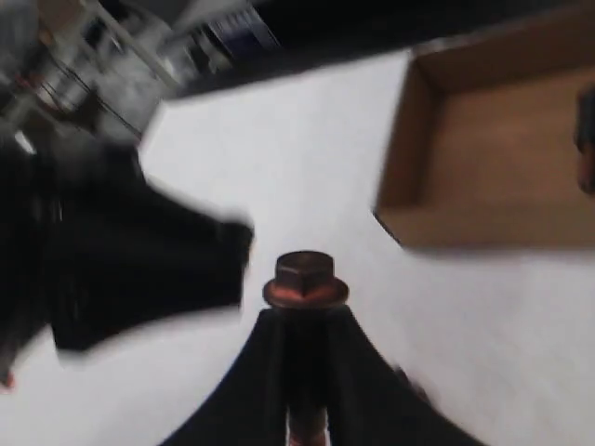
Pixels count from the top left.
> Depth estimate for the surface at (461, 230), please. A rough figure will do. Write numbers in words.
thirty-nine centimetres
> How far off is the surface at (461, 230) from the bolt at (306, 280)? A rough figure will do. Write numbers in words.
thirty-two centimetres
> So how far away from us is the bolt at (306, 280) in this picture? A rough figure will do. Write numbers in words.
ten centimetres
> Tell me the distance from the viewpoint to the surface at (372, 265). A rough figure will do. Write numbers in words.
forty-six centimetres
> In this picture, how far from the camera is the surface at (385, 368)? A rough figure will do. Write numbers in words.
nine centimetres
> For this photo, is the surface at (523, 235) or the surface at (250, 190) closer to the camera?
the surface at (523, 235)
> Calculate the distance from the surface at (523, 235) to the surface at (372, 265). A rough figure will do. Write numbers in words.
fifteen centimetres
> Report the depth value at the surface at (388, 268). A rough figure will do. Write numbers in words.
forty-four centimetres
